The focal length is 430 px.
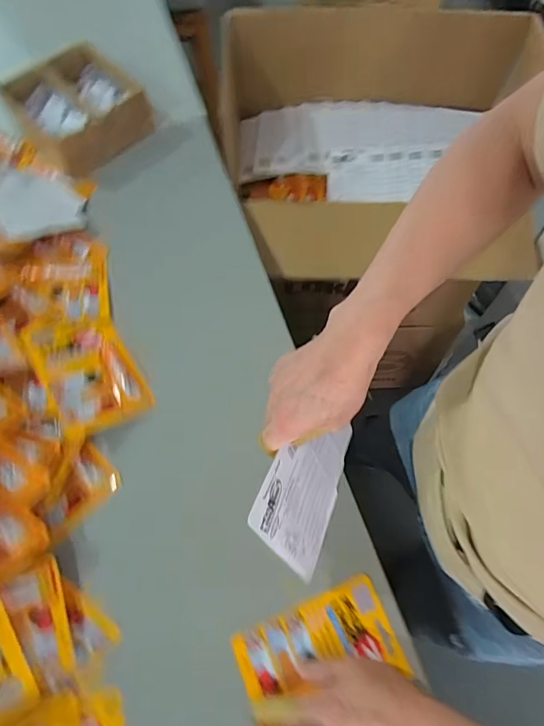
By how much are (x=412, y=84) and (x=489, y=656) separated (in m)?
0.947

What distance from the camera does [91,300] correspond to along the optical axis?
0.632 m

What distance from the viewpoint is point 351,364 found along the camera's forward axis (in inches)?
13.02

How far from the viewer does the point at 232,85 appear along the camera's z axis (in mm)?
866

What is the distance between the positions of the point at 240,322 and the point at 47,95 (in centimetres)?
45.8

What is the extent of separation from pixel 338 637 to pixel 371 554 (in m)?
0.097

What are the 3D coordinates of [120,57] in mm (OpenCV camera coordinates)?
(-388, -789, 1225)

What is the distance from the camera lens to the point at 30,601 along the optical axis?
435 mm

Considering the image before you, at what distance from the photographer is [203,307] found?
73.6 centimetres

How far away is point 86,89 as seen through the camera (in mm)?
772

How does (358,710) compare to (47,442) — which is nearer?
(358,710)

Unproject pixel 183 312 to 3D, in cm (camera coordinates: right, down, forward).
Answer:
(-14.2, -7.9, 72.6)

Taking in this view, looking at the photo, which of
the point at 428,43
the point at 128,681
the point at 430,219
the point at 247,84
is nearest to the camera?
the point at 430,219

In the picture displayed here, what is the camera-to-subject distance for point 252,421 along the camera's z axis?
0.779m

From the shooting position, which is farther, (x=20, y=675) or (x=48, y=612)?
(x=48, y=612)

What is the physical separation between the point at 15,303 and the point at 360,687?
0.610 metres

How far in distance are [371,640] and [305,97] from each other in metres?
0.911

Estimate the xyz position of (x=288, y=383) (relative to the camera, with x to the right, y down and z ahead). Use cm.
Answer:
(1.5, 1.8, 35.8)

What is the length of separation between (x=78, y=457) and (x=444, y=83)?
0.894m

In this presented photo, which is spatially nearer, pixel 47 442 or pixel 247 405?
pixel 47 442

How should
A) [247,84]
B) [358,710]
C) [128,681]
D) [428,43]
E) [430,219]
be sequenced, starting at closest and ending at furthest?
[430,219] → [358,710] → [128,681] → [428,43] → [247,84]

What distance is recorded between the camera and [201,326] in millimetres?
743

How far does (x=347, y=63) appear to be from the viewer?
2.607 feet
